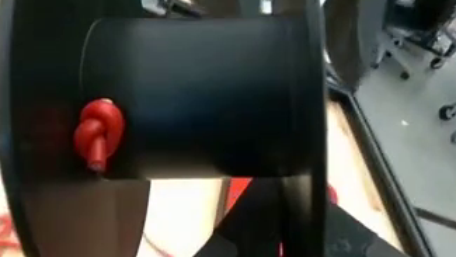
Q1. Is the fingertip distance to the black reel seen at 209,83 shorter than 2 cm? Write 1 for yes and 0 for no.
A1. 0

